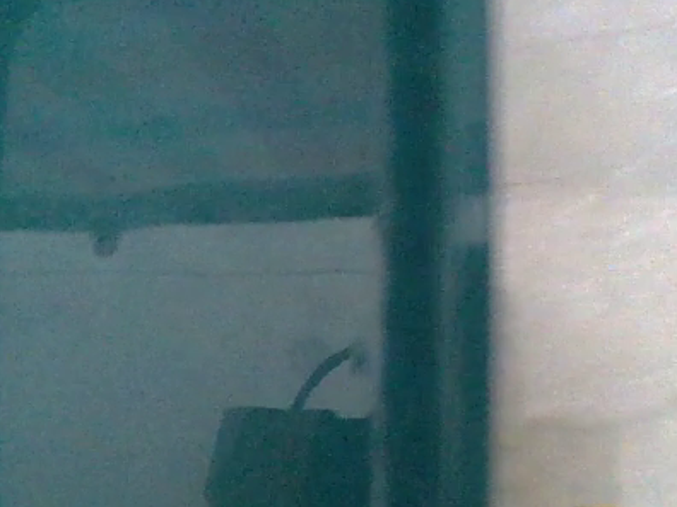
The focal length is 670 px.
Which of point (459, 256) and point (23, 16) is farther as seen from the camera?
point (23, 16)

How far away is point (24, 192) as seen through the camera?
0.160 metres

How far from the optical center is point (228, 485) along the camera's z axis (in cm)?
14.5

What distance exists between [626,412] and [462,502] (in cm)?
3.7

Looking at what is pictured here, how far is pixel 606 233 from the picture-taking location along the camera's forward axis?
0.143 meters

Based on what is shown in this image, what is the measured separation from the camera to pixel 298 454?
5.64 inches

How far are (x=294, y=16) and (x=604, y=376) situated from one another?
0.102m

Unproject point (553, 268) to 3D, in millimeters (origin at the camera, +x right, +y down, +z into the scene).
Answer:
(44, 3, 143)

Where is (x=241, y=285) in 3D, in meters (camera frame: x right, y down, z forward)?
(-0.022, 0.007, 0.150)

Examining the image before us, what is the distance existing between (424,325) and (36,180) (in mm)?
99

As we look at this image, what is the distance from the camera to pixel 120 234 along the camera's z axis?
15.5cm

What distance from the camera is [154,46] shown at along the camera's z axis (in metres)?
0.159

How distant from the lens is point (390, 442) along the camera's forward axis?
0.140m

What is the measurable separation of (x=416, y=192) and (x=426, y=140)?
0.011 meters

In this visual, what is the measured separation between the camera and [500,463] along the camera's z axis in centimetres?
14.0

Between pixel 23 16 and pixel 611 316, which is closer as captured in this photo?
pixel 611 316

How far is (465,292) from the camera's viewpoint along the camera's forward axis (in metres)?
0.142

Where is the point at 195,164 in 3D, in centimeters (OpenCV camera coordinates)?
(-3.3, -2.1, 15.5)
